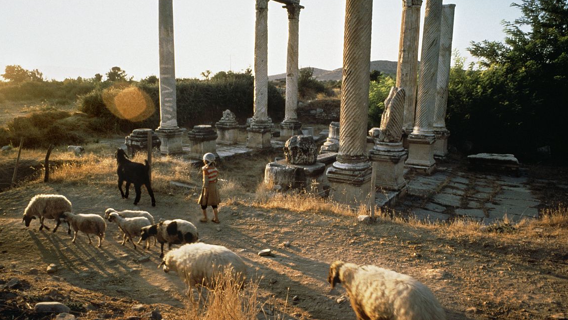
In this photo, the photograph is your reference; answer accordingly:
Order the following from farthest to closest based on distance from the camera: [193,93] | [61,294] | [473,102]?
[193,93], [473,102], [61,294]

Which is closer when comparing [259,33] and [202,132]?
[202,132]

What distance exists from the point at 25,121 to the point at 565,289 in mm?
19323

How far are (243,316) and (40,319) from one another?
5.46 ft

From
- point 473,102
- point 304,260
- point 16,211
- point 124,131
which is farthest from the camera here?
point 124,131

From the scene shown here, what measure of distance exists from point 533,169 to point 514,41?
6791mm

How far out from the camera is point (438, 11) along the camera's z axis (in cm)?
1255

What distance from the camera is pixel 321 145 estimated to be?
17.9 metres

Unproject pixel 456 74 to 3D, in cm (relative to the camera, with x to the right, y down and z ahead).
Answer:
(818, -404, 1730)

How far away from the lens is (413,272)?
441cm

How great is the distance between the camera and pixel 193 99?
2307cm

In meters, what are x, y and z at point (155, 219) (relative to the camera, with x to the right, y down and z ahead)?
(-2.33, 1.08, 6.69)

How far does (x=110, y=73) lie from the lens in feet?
113

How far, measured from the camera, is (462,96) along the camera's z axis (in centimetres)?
1613

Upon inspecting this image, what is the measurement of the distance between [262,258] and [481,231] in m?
3.76

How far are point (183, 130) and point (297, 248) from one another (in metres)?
9.26

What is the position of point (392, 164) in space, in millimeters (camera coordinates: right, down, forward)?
(2763, 114, 9304)

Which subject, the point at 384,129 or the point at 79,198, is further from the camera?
the point at 384,129

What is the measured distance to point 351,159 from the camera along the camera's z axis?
807 centimetres

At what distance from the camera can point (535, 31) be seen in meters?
16.5

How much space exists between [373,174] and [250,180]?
17.4 ft

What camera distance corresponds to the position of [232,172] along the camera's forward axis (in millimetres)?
12223

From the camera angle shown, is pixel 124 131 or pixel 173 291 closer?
pixel 173 291
